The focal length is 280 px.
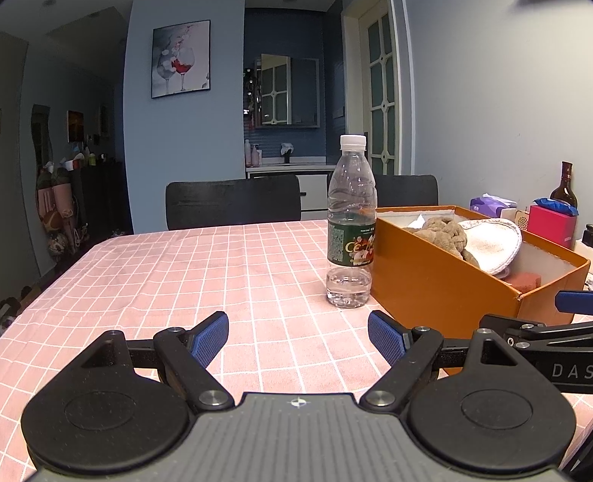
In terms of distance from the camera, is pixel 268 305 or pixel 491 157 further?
pixel 491 157

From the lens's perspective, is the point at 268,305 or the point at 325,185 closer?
the point at 268,305

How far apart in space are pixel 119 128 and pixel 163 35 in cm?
206.0

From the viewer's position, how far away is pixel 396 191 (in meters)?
0.948

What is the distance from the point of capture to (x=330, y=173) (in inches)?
89.48

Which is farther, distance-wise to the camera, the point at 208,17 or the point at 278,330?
the point at 208,17

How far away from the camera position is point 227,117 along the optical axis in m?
1.893

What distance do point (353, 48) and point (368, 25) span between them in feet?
0.807

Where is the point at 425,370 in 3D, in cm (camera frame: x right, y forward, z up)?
(3.9, 7.3, -3.9)

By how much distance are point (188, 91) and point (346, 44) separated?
1274 millimetres

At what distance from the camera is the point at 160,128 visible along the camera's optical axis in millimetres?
1806

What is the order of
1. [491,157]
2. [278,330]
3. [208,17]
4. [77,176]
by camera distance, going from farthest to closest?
[77,176]
[208,17]
[491,157]
[278,330]

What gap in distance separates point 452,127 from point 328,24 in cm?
194.9

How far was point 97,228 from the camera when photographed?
267.2cm

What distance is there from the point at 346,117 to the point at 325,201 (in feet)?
2.345

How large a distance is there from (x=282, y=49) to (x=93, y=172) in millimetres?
2436

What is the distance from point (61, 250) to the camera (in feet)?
6.916

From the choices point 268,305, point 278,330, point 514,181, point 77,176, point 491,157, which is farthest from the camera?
point 77,176

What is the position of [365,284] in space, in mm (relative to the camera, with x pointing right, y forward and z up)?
(94, 376, -59)

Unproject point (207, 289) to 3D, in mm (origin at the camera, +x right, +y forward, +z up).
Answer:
(-144, 438, -77)

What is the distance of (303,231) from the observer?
2.372 feet

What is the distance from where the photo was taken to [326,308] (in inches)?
15.06

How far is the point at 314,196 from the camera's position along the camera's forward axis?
2284 millimetres
